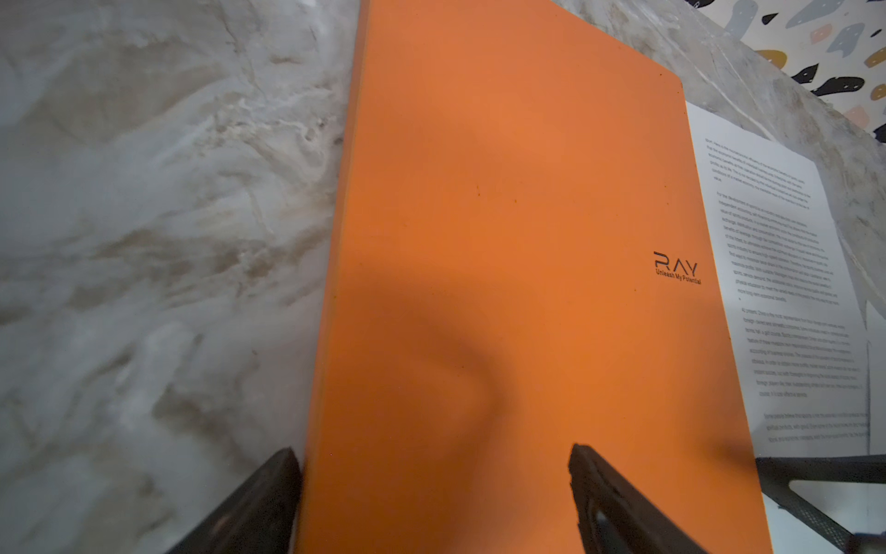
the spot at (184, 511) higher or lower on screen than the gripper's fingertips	lower
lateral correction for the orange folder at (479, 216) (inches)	0.8 to the right
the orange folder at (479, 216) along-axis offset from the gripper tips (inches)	2.7
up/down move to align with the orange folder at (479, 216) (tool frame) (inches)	2.2 up
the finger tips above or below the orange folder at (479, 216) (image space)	below
